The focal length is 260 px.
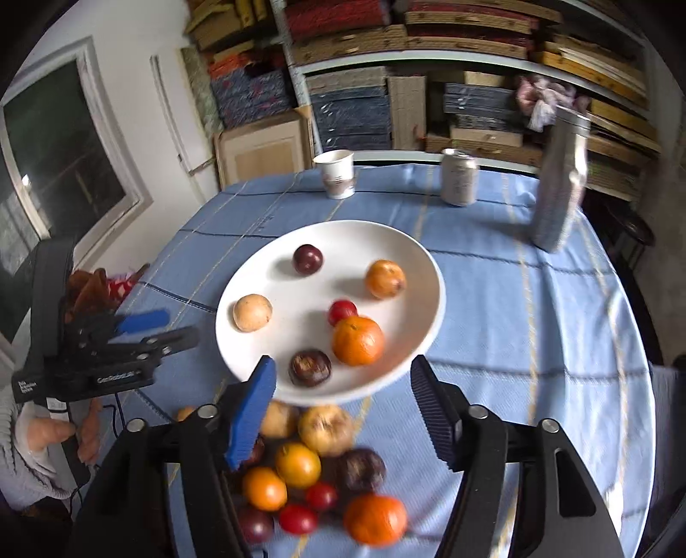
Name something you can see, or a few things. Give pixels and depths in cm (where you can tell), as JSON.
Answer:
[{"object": "white wall", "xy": [128, 64]}, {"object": "bench", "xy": [535, 300], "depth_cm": 25.7}]

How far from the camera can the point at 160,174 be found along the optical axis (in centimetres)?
107.0

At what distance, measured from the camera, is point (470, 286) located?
0.293 m

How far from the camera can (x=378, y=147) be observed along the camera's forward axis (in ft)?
3.935

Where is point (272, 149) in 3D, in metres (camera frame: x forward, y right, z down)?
(1.208, -0.379, -0.752)

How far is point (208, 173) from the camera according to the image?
4.493 feet

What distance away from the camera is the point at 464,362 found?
233mm

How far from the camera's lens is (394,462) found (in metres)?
0.184

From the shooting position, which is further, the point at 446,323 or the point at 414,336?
the point at 446,323

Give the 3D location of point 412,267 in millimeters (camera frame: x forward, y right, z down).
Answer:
(301, 79, -29)

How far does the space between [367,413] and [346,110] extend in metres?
1.327

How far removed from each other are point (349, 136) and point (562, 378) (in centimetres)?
135.9

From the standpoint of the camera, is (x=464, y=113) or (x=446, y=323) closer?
(x=446, y=323)

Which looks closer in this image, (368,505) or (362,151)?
(368,505)

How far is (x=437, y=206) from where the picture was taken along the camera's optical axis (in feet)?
1.375

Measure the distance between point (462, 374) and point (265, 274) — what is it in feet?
0.894

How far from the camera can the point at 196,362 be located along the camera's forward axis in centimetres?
28.8

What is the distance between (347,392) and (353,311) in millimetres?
83
